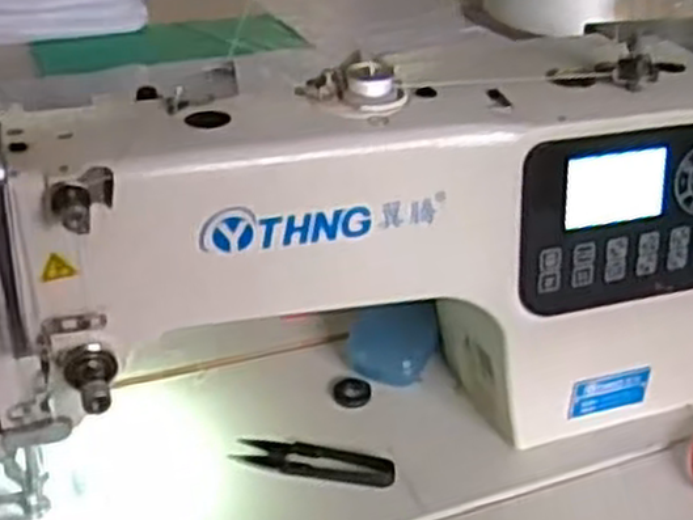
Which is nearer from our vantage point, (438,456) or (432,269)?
(432,269)

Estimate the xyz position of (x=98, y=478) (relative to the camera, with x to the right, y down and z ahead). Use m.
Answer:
(-0.142, 0.126, 0.610)

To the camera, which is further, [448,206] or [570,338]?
[570,338]

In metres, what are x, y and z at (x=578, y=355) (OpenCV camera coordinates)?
(0.162, 0.067, 0.686)

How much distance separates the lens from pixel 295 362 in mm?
706

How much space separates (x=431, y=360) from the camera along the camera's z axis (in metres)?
0.697

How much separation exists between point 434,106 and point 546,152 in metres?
0.064

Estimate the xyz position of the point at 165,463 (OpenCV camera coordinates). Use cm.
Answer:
(-10.6, 12.1, 62.3)

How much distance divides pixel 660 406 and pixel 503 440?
0.122 m

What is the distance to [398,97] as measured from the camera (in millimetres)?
522

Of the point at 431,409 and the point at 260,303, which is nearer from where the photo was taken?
the point at 260,303

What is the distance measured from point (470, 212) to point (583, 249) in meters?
0.073

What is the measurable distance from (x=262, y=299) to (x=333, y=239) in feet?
0.156

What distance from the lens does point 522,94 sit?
1.746 feet

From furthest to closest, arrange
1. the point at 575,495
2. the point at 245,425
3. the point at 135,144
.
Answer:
1. the point at 245,425
2. the point at 575,495
3. the point at 135,144

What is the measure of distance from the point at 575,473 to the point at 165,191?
307mm

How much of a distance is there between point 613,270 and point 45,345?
11.77 inches

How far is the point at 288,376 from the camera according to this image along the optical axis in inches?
27.28

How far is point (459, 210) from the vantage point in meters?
0.517

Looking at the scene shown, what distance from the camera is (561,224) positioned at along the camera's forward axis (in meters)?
0.532

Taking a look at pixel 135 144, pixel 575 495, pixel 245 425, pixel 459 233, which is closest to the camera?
pixel 135 144

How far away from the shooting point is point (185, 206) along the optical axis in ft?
1.548

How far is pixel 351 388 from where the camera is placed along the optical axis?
2.214 feet
